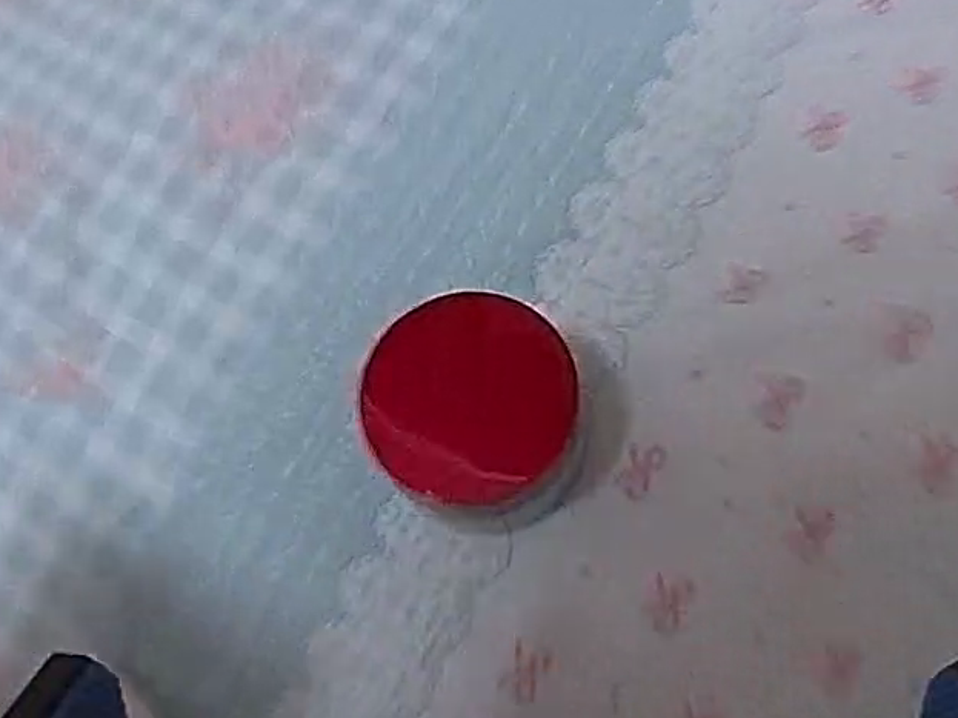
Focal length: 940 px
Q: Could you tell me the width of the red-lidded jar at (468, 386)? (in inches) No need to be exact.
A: Close to 2 in.
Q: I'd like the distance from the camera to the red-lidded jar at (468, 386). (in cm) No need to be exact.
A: Somewhere near 21 cm.
